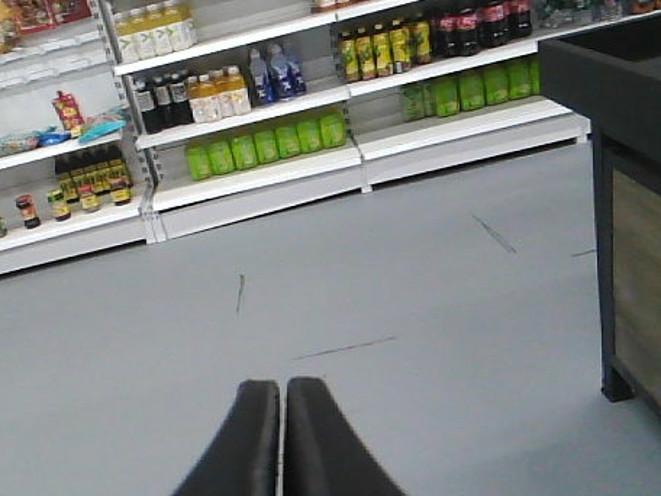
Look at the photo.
Depth difference? the point at (92, 235) vs. the point at (486, 306). Give it in metres. Just the number. 0.94
Depth difference? the point at (564, 13) vs. the point at (112, 296). Give it in metres. Just the number. 0.51
What's the depth of the point at (270, 38) in this frame (metres)? Just the number. 2.96
Q: distance between the point at (564, 13) and the point at (112, 296) (metres)? Just the number. 2.15
How far is the point at (47, 295) from where the picture was taken (metres)? Just the number. 2.69
